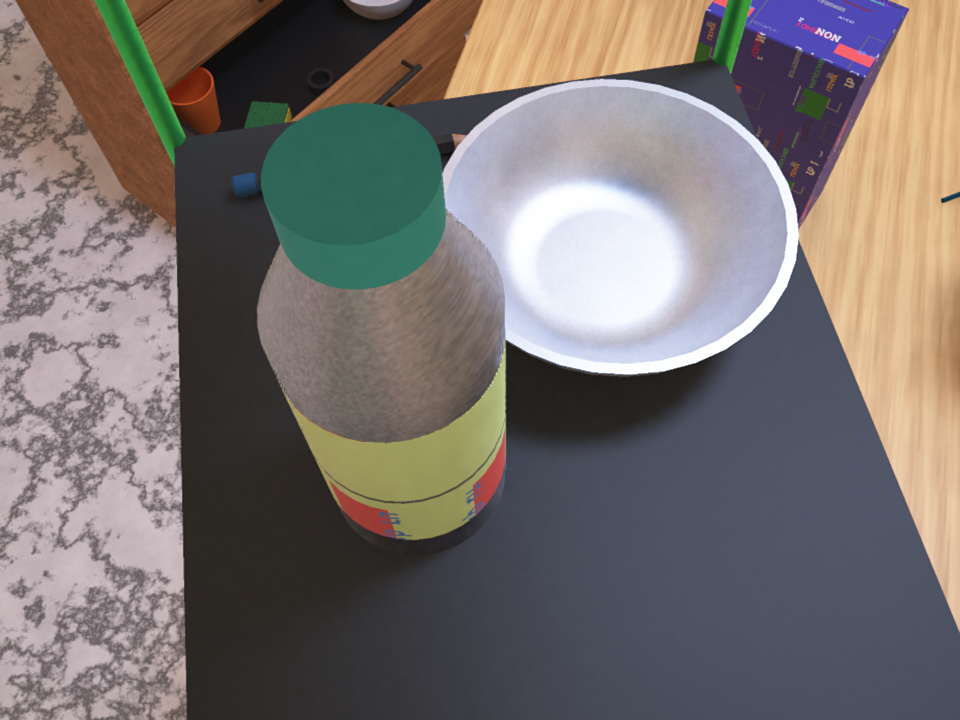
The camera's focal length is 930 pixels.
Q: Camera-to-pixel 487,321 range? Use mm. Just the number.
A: 182
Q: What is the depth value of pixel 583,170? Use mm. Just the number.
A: 314
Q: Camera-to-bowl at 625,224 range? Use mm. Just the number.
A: 309
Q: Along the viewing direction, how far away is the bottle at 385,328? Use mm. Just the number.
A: 167
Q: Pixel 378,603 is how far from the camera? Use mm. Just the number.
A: 256
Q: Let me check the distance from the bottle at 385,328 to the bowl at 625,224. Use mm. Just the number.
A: 161
